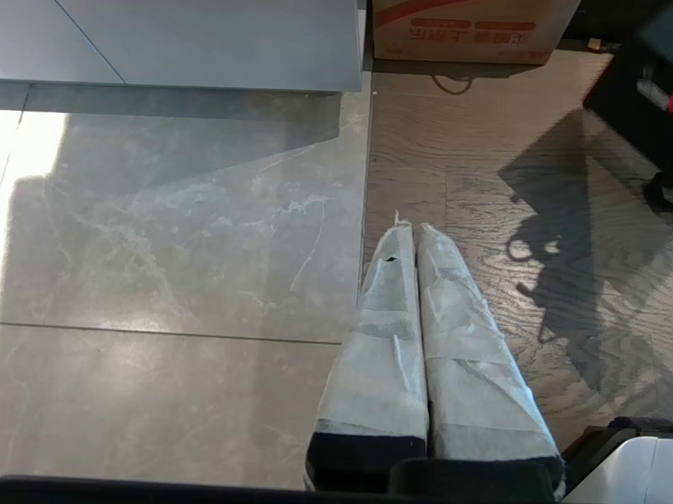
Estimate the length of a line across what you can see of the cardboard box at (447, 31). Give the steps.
Actual size ≈ 30.1 cm
Endpoints: (374, 31), (563, 31)
Size in pixels = 563 − 374 = 189 px
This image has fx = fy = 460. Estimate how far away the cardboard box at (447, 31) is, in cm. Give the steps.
Depth = focal length × actual size ÷ size in pixels = 460 × 30.1 ÷ 189 = 73.3 cm
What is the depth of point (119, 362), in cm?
68.2
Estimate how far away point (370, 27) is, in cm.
80.5
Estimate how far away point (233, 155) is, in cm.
77.4
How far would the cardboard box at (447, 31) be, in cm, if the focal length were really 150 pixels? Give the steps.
Depth = focal length × actual size ÷ size in pixels = 150 × 30.1 ÷ 189 = 23.9 cm
